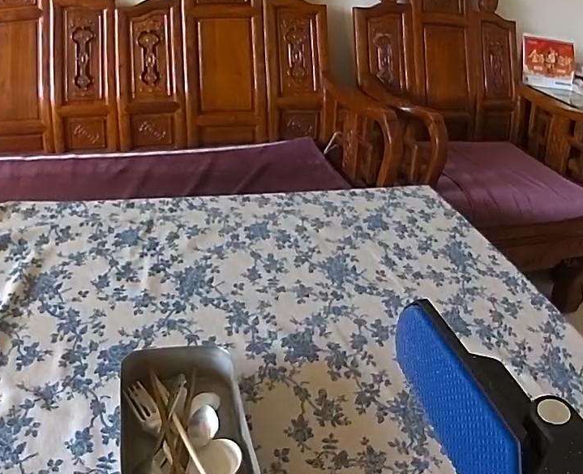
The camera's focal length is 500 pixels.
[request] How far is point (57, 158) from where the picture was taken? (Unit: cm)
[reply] 142.1 cm.
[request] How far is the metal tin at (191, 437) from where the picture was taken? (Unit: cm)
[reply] 47.5 cm.
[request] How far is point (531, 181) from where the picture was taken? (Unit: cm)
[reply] 140.5 cm.
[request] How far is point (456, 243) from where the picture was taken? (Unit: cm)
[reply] 90.2 cm.
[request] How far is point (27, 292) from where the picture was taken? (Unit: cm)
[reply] 67.2 cm.
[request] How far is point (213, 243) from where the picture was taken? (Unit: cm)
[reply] 85.3 cm.
